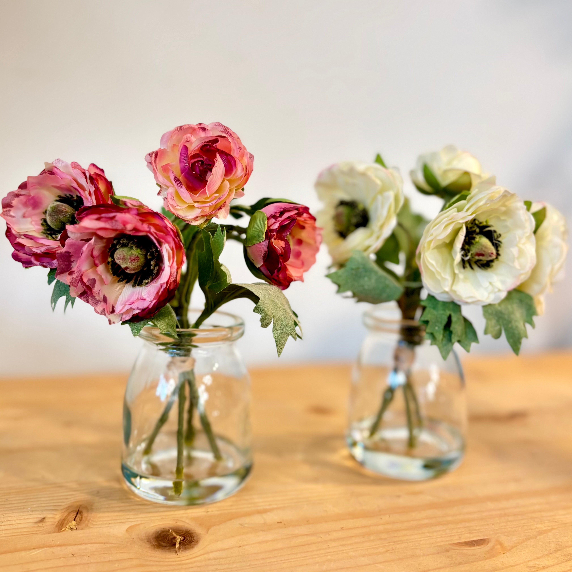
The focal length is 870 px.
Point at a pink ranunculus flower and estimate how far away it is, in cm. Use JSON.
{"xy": [122, 260], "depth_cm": 41.4}
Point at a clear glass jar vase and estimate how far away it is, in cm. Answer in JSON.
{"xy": [188, 415], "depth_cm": 50.0}
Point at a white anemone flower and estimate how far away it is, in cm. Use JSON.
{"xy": [477, 247], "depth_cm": 48.2}
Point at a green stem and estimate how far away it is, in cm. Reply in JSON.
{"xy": [180, 437], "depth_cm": 47.8}
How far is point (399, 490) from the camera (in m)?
0.52
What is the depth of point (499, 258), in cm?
48.4
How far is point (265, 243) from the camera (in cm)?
44.0
